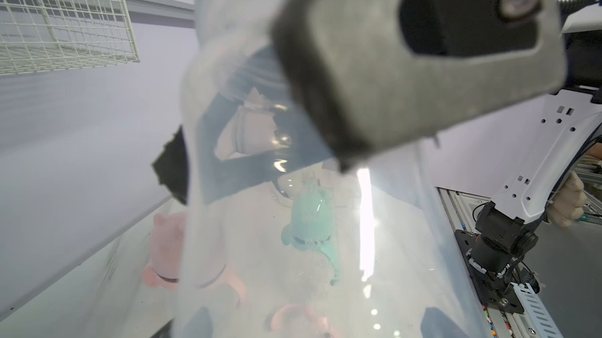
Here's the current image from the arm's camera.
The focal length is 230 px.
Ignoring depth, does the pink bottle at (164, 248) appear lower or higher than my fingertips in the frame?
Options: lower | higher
higher
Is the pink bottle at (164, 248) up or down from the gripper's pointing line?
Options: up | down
down
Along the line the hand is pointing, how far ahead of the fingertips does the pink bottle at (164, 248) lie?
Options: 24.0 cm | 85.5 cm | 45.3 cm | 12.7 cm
12.7 cm
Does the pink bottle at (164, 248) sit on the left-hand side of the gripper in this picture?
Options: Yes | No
Yes
